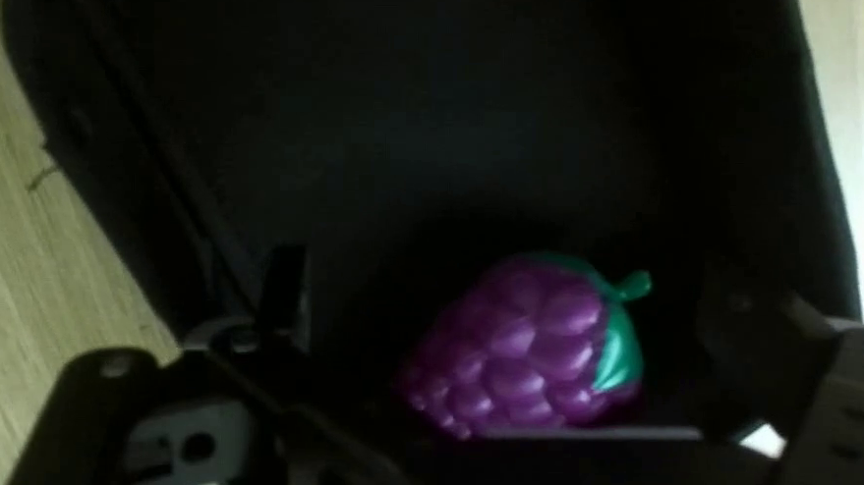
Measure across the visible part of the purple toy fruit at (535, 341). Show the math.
Real size ≈ 5.7 cm
Opposite edges: (411, 356), (633, 331)
Size in the image = √((633 − 411)² + (356 − 331)²) = 223 px
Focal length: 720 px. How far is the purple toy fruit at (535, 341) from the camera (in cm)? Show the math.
Distance from the camera = focal length × real size ÷ size in the image = 720 × 5.7 ÷ 223 = 18.4 cm
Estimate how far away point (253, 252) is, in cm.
19.7
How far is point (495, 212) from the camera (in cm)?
21.2
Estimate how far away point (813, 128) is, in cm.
15.9
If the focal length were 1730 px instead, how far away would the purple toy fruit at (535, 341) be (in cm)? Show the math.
Distance from the camera = focal length × real size ÷ size in the image = 1730 × 5.7 ÷ 223 = 44.2 cm
